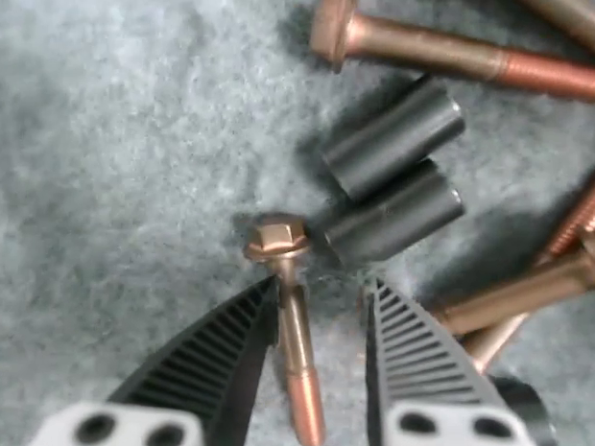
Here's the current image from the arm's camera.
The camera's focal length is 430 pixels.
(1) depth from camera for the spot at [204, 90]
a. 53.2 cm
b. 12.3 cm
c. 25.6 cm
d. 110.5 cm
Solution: b
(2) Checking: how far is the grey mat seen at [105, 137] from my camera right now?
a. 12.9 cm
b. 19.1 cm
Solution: a
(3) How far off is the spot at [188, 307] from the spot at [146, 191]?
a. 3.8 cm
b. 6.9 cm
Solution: a
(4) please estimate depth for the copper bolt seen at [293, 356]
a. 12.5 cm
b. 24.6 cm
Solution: a
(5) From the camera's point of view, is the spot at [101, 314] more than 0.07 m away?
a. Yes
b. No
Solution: a
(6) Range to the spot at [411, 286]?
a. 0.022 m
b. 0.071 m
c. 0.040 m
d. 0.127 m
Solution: d
